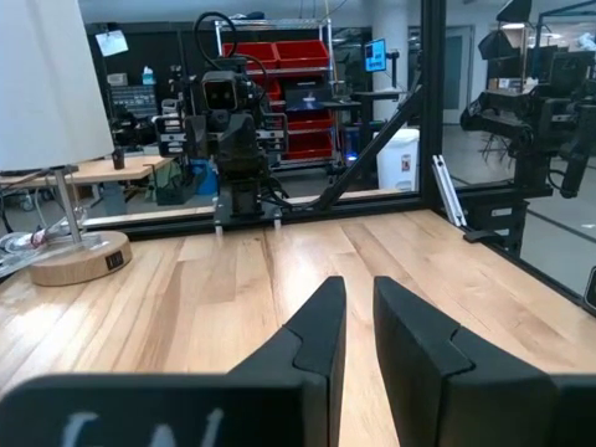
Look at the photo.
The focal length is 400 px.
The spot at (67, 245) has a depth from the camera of 2.1 feet.
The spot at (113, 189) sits 7.1 feet from the camera.
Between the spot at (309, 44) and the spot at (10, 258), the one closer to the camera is the spot at (10, 258).
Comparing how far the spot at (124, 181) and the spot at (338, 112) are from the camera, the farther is the spot at (338, 112).
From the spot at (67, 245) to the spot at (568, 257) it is 9.1 feet.
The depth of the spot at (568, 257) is 8.1 feet.
